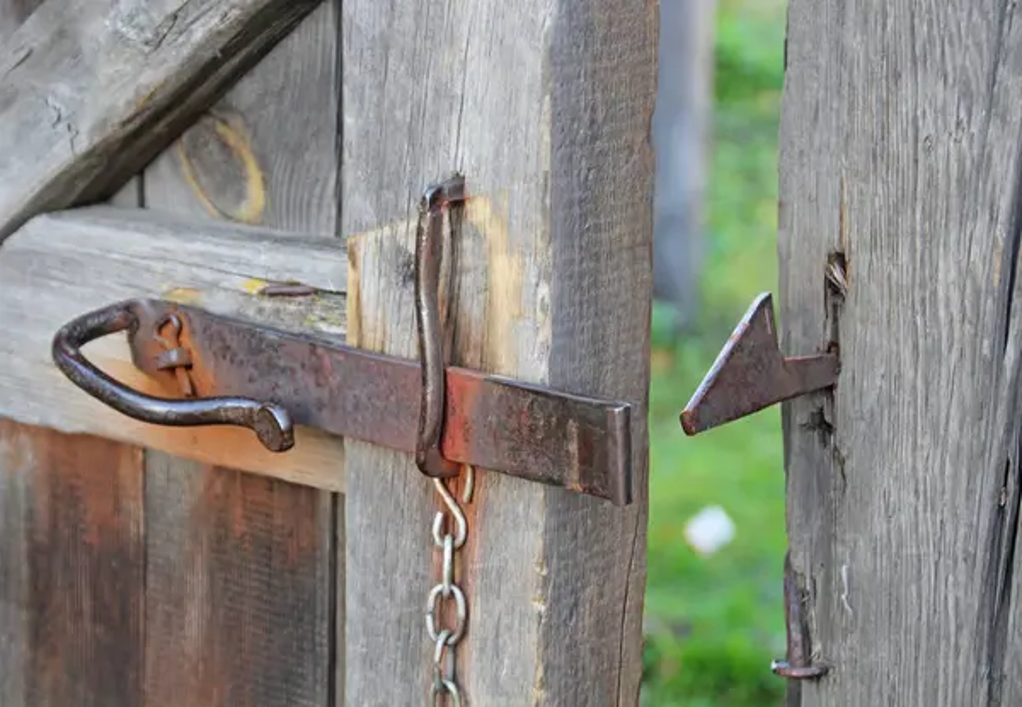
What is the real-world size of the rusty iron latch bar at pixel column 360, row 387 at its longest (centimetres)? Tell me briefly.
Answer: I'd guess 24.0 centimeters.
